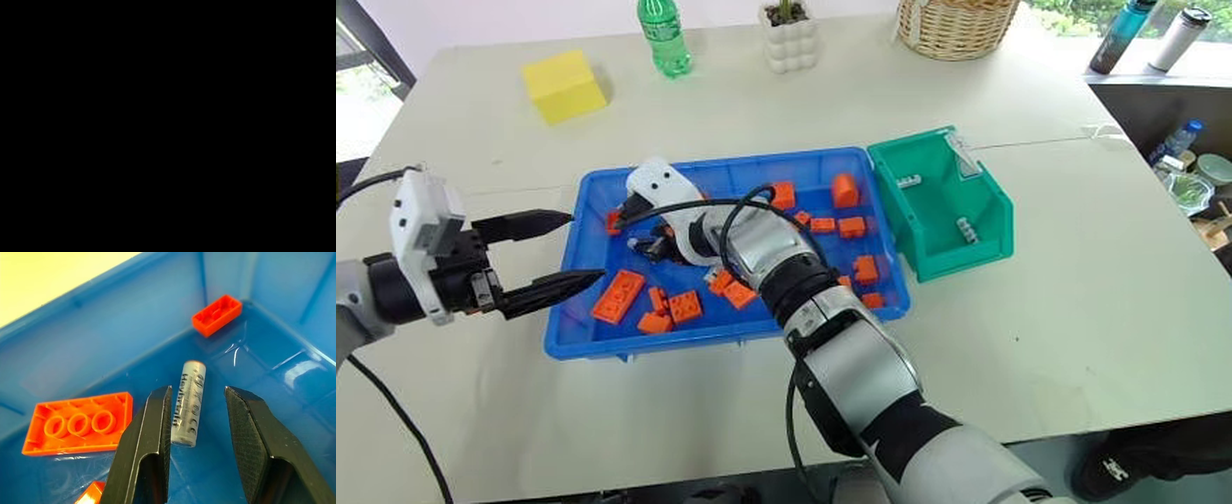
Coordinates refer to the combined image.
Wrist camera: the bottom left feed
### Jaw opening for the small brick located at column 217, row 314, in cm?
1.9 centimeters

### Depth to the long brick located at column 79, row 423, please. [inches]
5.0 inches

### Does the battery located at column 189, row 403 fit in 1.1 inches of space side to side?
yes

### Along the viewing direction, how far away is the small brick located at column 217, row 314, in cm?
15.2 centimeters

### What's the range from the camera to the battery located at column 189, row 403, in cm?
12.4 centimeters

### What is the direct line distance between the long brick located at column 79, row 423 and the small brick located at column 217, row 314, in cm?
12.1 centimeters

